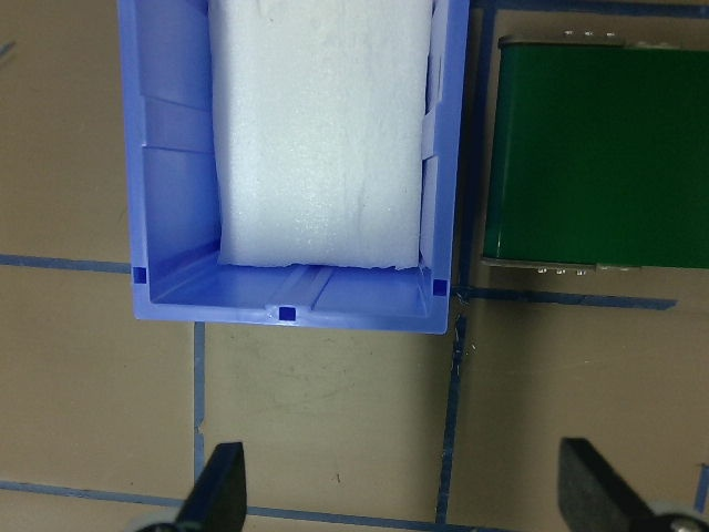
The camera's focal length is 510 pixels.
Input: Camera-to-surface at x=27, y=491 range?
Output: approximately 523 mm
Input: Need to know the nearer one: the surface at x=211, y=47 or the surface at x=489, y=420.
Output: the surface at x=211, y=47
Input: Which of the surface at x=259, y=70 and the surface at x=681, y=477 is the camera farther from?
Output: the surface at x=681, y=477
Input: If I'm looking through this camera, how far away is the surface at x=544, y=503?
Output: approximately 488 mm
